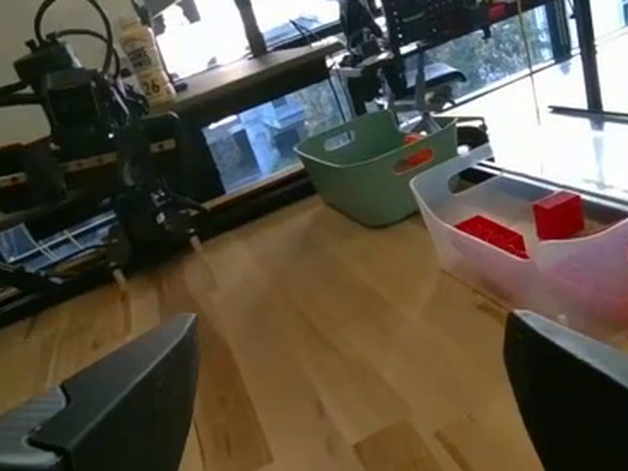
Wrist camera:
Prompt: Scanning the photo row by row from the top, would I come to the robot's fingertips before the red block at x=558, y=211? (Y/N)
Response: N.

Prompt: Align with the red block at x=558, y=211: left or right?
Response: Going by the photo, right.

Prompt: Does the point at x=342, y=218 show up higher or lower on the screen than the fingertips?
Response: The point at x=342, y=218 is higher in the photo.

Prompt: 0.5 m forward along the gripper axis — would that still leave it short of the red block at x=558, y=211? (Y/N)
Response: N.

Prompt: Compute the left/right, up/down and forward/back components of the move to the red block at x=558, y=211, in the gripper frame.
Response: It's 0.191 m to the right, 0.077 m down and 0.326 m forward.

